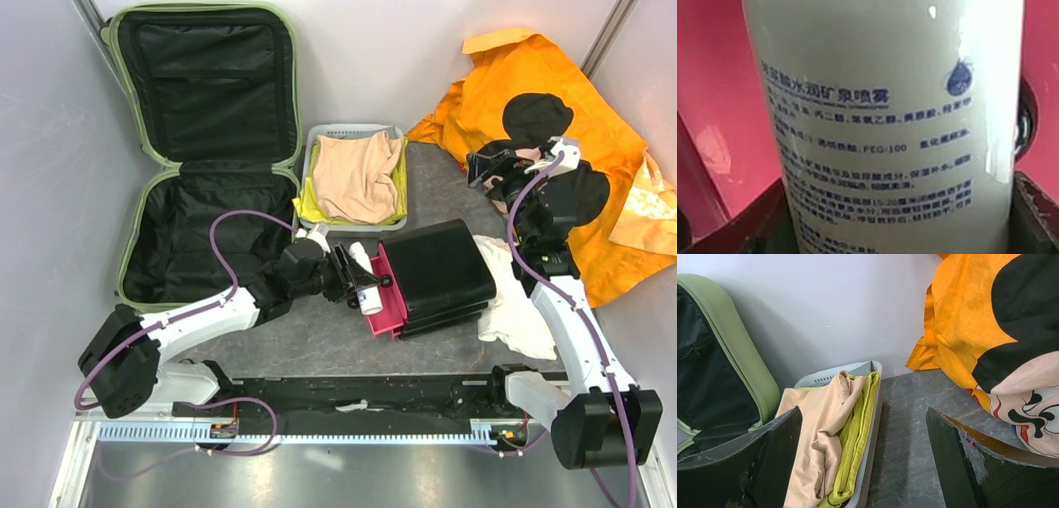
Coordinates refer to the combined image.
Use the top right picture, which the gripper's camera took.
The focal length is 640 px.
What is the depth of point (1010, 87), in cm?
10.5
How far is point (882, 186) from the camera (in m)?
0.101
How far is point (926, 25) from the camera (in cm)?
8.7
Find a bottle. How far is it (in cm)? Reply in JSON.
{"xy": [880, 123], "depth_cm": 9.4}
